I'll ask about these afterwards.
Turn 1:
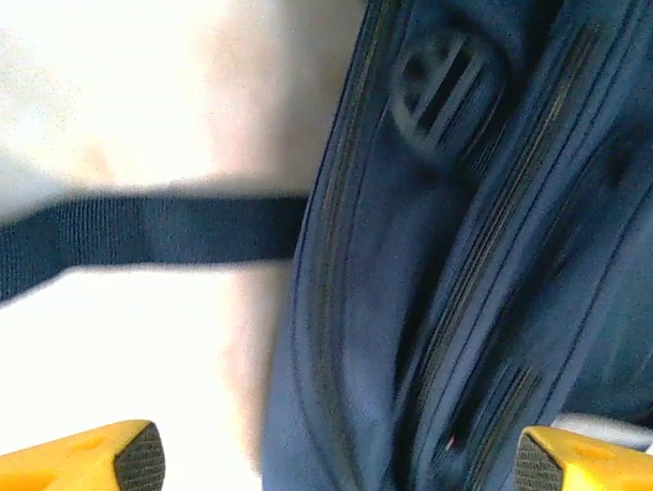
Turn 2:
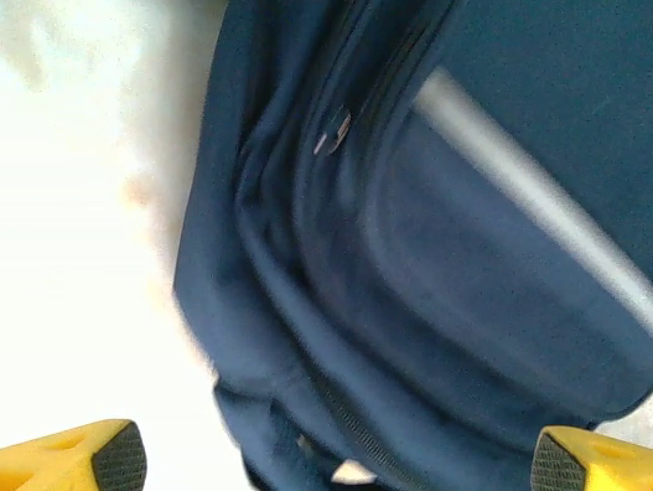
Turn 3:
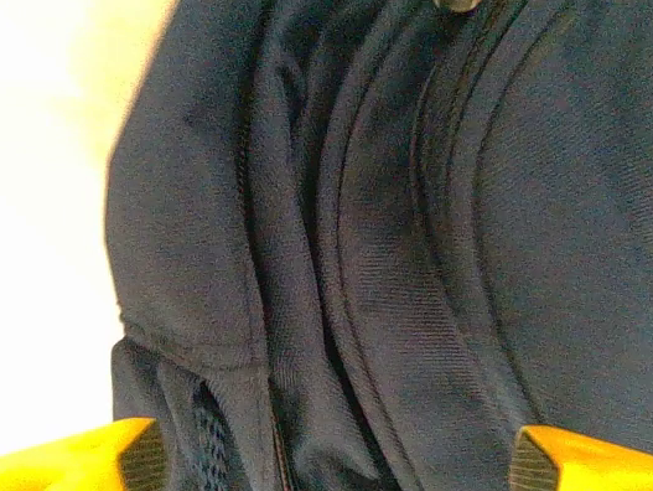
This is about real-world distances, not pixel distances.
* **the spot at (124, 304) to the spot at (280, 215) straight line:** 52 mm.
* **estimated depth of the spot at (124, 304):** 141 mm.
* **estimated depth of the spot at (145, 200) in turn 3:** 131 mm.
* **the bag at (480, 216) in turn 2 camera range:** 183 mm.
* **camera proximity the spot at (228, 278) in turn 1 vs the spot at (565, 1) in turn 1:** The spot at (565, 1) in turn 1.
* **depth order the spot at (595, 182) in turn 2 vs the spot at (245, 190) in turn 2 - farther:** The spot at (595, 182) in turn 2.
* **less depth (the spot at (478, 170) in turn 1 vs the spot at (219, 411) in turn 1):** The spot at (478, 170) in turn 1.
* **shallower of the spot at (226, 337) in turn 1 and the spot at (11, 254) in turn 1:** The spot at (11, 254) in turn 1.
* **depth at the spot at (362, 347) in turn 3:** 144 mm.
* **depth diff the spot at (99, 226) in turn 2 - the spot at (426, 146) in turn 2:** 29 mm.
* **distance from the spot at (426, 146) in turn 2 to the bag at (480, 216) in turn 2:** 36 mm.
